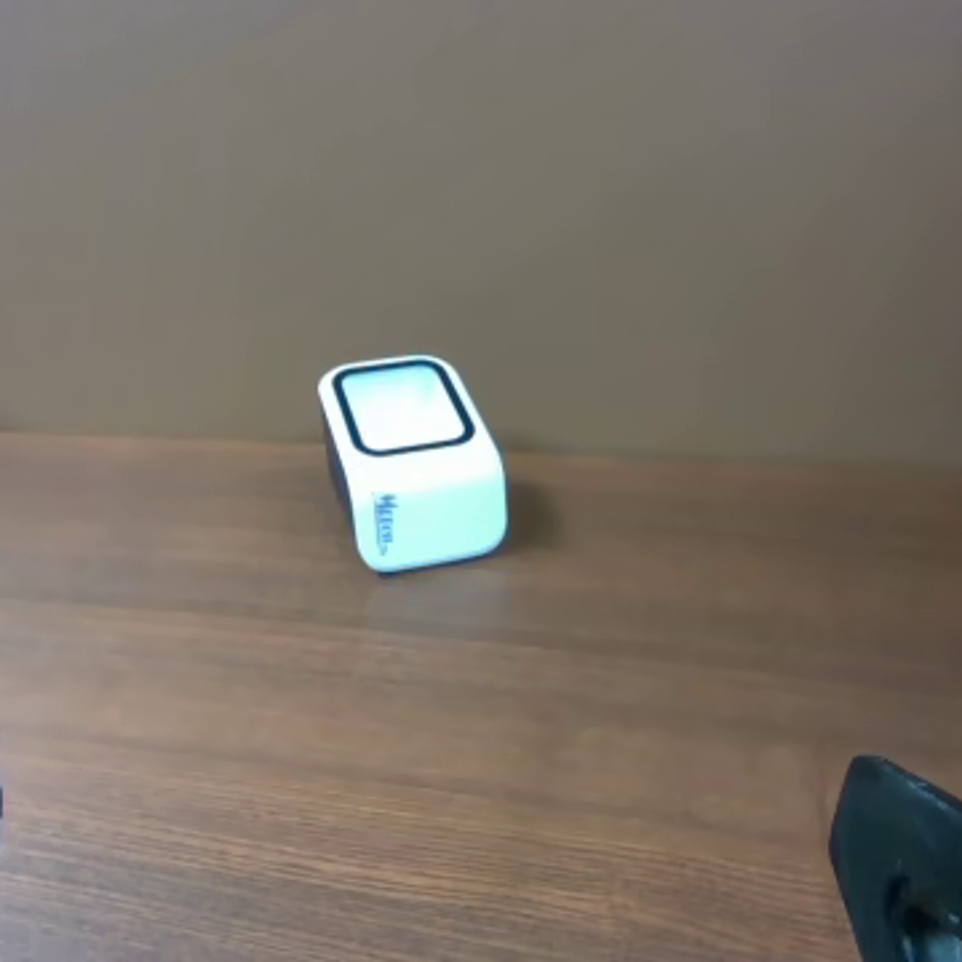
(1) Range to the white barcode scanner at (415, 458)?
Solution: Maybe 48.6cm.
(2) Measure the width of the white barcode scanner at (415, 458) from the image.
Solution: Looks like 9.3cm.
